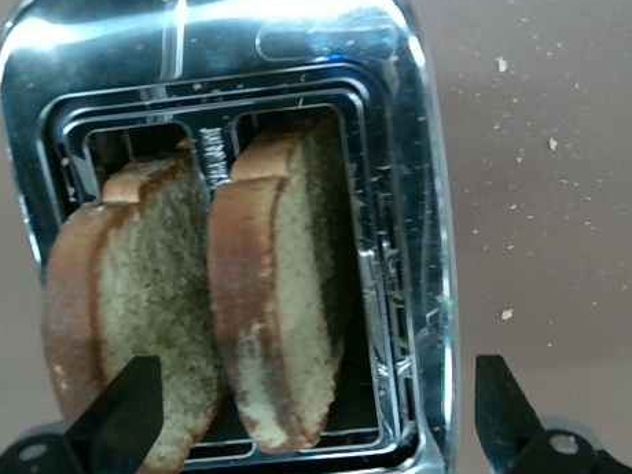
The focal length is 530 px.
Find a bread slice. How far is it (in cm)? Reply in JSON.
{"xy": [283, 261], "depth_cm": 15.8}
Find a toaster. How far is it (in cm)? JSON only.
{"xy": [176, 39], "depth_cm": 16.8}
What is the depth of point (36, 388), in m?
0.419
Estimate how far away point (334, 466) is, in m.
0.215
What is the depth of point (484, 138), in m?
0.362
